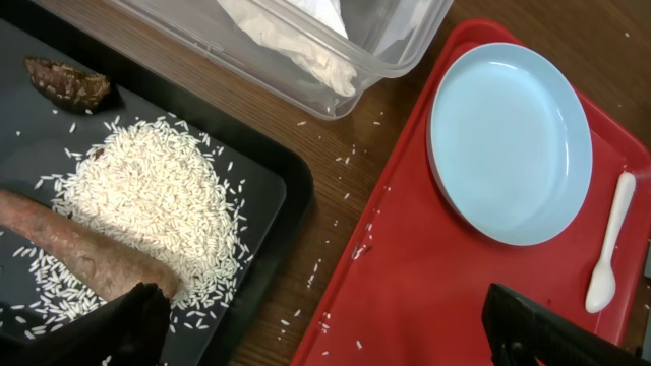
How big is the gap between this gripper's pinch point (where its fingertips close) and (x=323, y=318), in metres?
0.168

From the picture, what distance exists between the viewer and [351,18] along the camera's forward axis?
277 millimetres

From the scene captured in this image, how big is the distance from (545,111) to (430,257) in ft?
0.634

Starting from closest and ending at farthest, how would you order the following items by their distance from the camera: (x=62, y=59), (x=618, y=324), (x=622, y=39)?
(x=62, y=59), (x=618, y=324), (x=622, y=39)

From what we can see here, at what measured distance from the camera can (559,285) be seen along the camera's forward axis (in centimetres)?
32.1

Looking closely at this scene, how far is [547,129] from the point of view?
32.8 cm

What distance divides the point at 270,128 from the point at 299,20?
10.6 centimetres

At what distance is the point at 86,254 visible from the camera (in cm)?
18.9

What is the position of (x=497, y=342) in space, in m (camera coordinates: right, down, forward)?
(0.046, 0.042, 0.087)

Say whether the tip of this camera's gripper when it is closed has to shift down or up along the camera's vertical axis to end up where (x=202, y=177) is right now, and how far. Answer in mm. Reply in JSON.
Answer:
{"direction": "up", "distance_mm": 38}

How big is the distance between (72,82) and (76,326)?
185 mm

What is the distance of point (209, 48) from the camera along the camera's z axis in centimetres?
24.2

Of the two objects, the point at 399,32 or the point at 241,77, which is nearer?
the point at 399,32

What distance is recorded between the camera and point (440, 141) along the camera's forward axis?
0.952ft

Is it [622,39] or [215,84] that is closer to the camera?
[215,84]

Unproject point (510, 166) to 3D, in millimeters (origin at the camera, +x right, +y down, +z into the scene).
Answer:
(175, -17, 312)

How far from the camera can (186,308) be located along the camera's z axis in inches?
8.73

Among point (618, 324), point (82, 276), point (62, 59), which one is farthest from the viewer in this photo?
point (618, 324)

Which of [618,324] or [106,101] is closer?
[106,101]

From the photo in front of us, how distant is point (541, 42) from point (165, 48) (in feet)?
1.203

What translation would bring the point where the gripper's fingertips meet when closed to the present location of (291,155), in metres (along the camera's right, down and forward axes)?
(-0.021, -0.053, 0.119)

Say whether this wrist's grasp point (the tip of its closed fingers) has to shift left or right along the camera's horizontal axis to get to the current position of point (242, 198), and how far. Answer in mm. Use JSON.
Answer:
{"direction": "left", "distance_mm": 59}

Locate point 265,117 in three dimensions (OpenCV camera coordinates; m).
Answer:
(-0.046, -0.051, 0.252)

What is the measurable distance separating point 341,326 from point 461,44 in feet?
0.898

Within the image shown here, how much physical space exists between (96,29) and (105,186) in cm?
10.8

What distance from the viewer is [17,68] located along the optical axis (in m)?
0.206

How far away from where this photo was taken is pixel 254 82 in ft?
0.822
